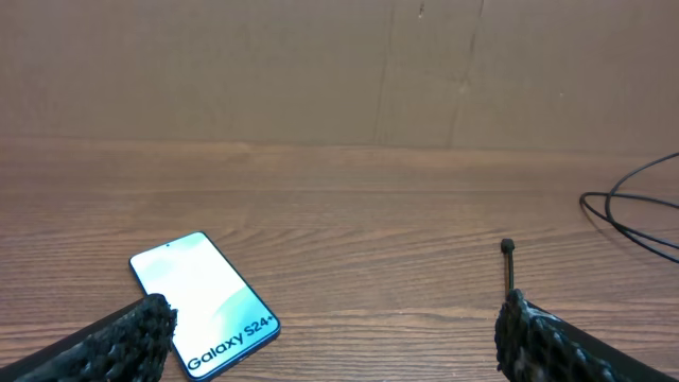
sideways and up-down TCP shift to the phone (centimetres)	9.1 left and 14.4 down
range to the phone (centimetres)	27.7
